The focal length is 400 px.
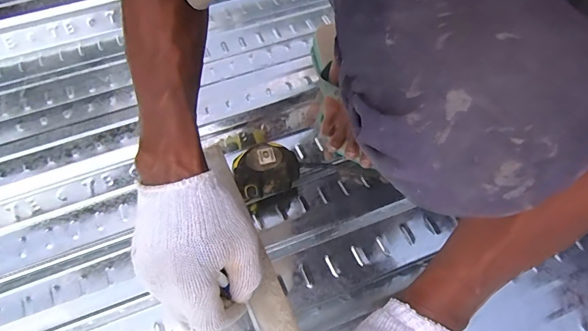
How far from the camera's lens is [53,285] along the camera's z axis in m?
0.486

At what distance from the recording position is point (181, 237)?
29.1 cm

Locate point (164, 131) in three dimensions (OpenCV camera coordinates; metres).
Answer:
(-0.104, -0.027, 0.310)

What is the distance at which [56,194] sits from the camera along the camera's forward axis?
0.525 meters

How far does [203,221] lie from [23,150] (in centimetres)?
38.8

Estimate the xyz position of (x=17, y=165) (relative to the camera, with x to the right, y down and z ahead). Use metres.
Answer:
(-0.376, 0.000, 0.512)

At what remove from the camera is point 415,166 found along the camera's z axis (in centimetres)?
22.7

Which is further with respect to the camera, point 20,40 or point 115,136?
point 20,40

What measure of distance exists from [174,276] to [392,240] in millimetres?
291

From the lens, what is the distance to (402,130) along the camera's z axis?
0.222m

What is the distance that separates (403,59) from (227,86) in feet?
1.363

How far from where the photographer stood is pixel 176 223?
293 millimetres

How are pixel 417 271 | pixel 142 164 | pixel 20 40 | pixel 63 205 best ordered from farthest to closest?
pixel 20 40
pixel 63 205
pixel 417 271
pixel 142 164

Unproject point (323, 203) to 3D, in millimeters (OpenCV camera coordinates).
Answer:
(40, 54, 567)

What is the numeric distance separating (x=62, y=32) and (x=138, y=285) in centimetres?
50.0

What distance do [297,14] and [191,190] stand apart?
0.563 metres

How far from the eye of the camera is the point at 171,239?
29.2 centimetres

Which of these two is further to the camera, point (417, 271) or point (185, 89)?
point (417, 271)

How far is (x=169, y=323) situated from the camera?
0.415 metres

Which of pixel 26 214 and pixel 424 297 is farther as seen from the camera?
pixel 26 214

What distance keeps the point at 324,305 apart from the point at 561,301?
0.793 feet

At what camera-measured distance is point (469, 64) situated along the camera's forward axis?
0.658 ft

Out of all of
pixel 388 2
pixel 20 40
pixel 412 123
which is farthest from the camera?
pixel 20 40
